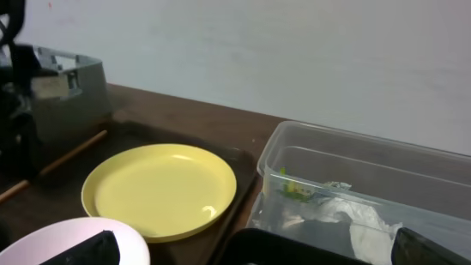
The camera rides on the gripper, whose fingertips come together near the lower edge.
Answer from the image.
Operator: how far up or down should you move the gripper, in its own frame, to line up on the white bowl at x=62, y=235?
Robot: 9.4 cm down
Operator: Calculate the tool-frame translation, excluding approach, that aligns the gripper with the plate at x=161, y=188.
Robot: 11.8 cm left, 12.4 cm down
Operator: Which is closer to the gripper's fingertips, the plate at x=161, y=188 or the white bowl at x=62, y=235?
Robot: The white bowl
